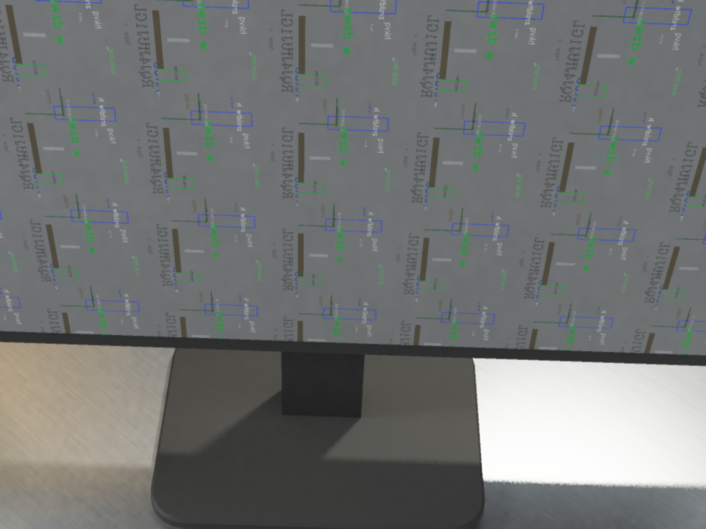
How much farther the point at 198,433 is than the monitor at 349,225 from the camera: 12.0 cm.
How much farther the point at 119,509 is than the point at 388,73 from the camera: 15.9 cm.
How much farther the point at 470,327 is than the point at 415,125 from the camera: 10.8 cm.
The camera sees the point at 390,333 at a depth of 78.8 cm.
